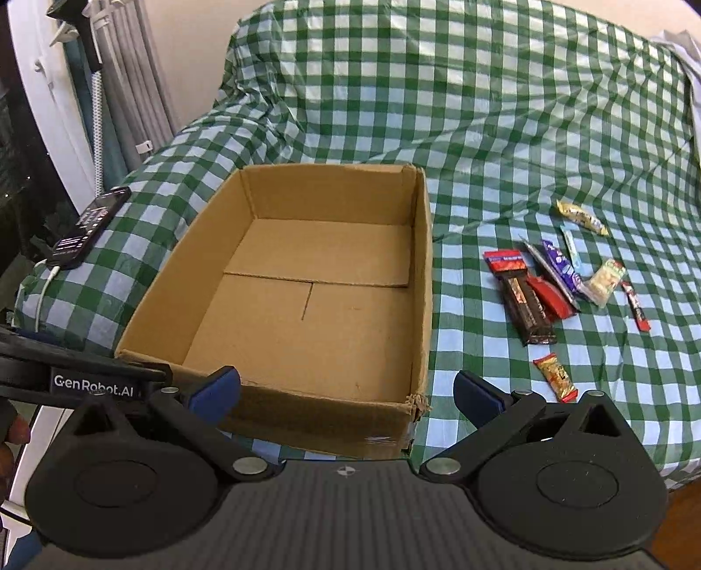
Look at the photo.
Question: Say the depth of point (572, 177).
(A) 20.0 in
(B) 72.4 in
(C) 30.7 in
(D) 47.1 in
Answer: A

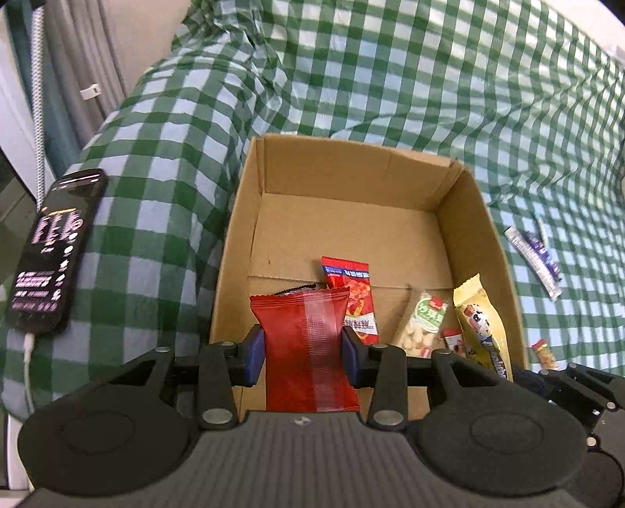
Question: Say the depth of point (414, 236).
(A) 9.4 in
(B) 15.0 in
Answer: B

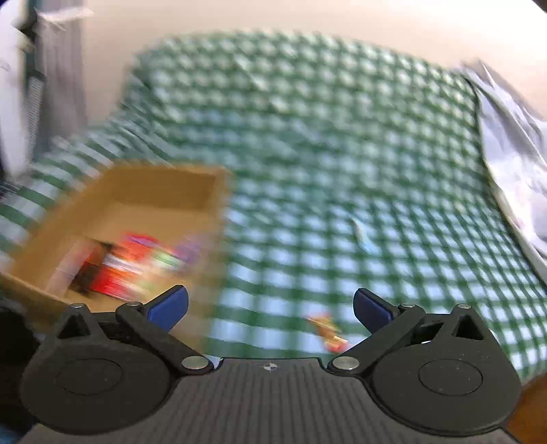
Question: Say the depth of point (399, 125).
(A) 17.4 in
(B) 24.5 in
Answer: B

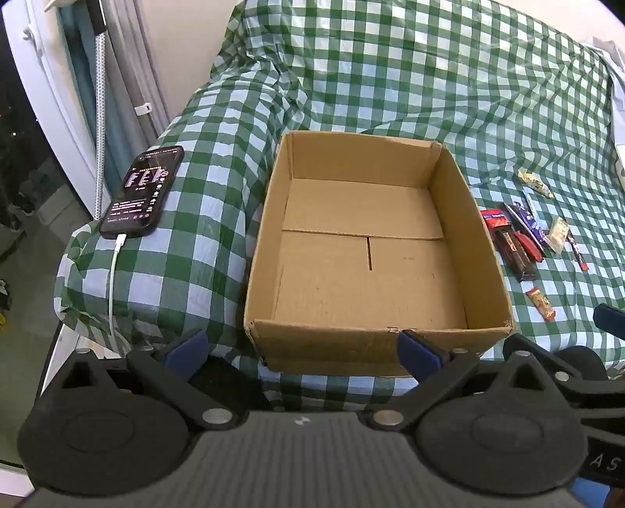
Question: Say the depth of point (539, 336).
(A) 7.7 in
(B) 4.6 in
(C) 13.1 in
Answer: C

